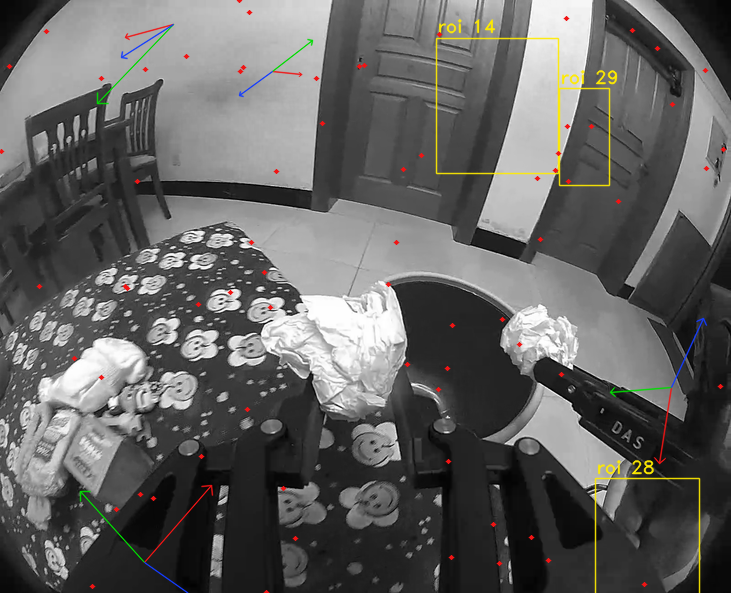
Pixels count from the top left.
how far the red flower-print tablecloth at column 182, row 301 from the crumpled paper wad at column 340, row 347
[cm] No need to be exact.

24

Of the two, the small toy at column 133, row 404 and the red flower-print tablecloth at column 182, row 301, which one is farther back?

red flower-print tablecloth

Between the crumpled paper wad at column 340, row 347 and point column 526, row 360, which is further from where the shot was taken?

point column 526, row 360

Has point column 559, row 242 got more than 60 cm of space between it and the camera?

Yes.

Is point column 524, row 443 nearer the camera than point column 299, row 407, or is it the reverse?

point column 524, row 443

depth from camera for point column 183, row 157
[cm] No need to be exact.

149

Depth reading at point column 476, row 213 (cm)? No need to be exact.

143

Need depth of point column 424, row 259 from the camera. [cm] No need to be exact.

140

